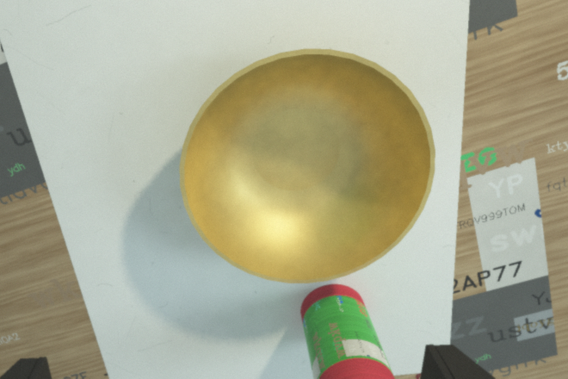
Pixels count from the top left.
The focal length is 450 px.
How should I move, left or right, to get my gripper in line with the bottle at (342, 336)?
right

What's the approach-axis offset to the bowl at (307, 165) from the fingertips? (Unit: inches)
8.3 inches

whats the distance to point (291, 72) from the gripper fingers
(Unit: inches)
8.0 inches

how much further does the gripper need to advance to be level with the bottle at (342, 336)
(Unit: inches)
6.1 inches

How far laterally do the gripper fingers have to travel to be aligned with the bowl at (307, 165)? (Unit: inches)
right: 2.3 inches

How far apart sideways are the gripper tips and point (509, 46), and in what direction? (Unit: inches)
right: 7.3 inches

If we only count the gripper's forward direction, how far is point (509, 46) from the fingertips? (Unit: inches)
8.3 inches

